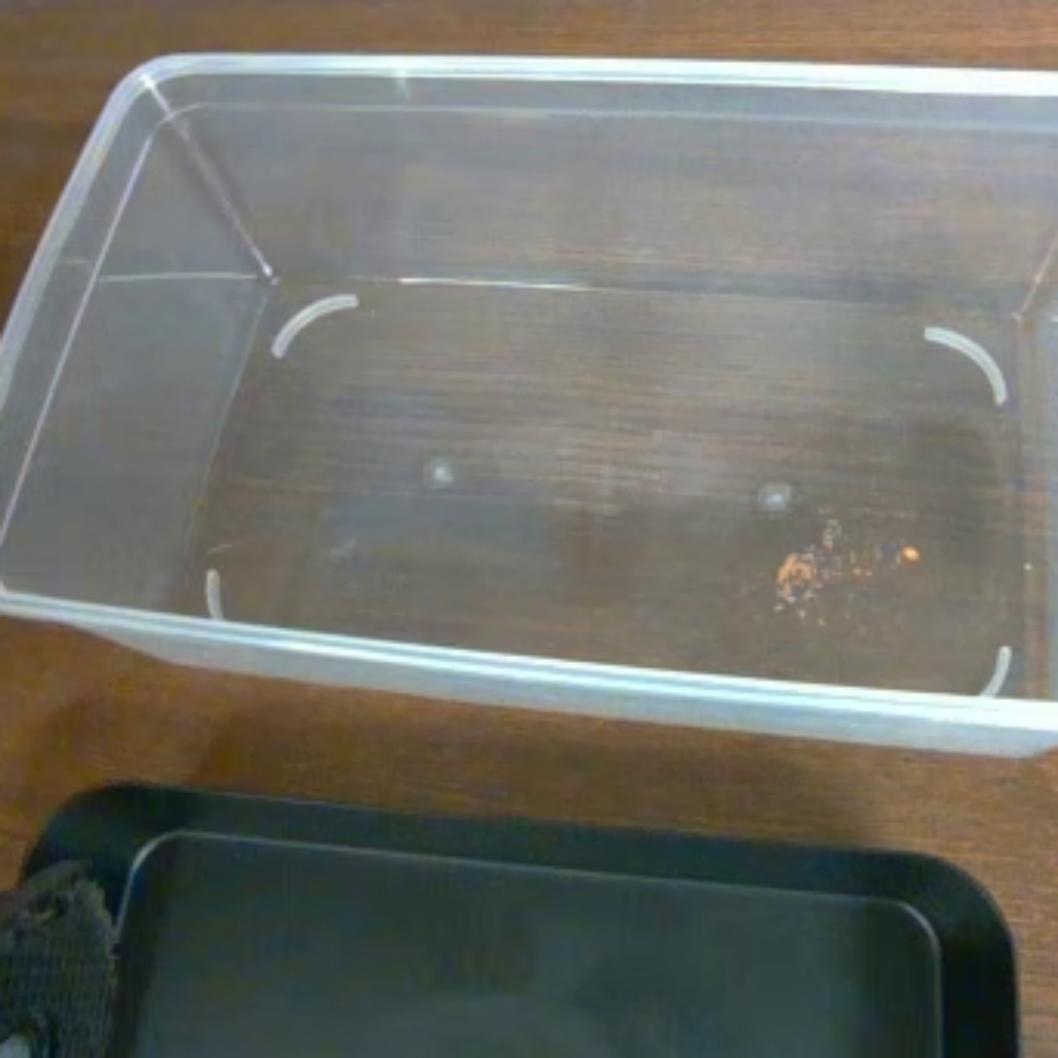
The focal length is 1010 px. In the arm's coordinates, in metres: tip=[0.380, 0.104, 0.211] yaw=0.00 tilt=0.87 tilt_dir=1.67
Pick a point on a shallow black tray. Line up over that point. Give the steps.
Shallow black tray: at (388, 960)
Where the gripper would land: (688, 964)
Error right in the image ≈ -0.090 m
Error up in the image ≈ 0.001 m
Image right, in the arm's axes = (cos(yaw), sin(yaw)) = (cos(0.00), sin(0.00)) = (1.000, 0.000)
Image up, in the arm's axes = (-sin(yaw), cos(yaw)) = (0.000, 1.000)
Move = error right × image right + error up × image up = -0.090 × (1.000, 0.000) + 0.001 × (0.000, 1.000) = (-0.090, 0.001) m
Goal = tip + move = (0.380, 0.104) + (-0.090, 0.001) = (0.290, 0.105) m
Distance to move = √((-0.090)² + 0.001²) = 0.090 m
Lined up to begin with (within 0.02 m)? 0.090 ≥ 0.02, so no
